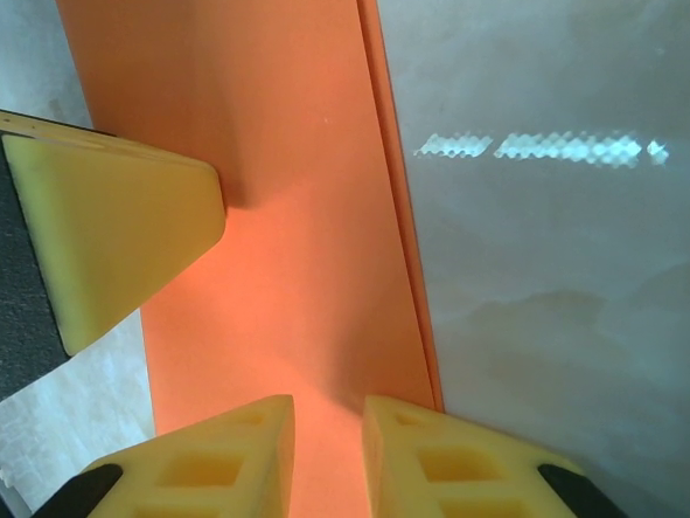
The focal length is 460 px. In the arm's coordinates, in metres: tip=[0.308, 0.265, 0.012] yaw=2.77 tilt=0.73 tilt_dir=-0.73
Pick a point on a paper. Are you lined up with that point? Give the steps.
Paper: pixel (284, 191)
Spot straight below the gripper: (346, 406)
Offset right in the image ≈ -0.015 m
Offset up in the image ≈ 0.045 m
Image right, in the arm's axes = (cos(yaw), sin(yaw)) = (cos(2.77), sin(2.77)) = (-0.932, 0.363)
Image up, in the arm's axes = (-sin(yaw), cos(yaw)) = (-0.363, -0.932)
Move = offset right * image right + offset up * image up = -0.015 * (-0.932, 0.363) + 0.045 * (-0.363, -0.932) = (-0.002, -0.047) m
Target = tip + move = (0.308, 0.265) + (-0.002, -0.047) = (0.306, 0.218) m
Distance to move = sqrt((-0.002)^2 + (-0.047)^2) = 0.047 m
Lined up (within 0.02 m)? 0.047 >= 0.02, so no
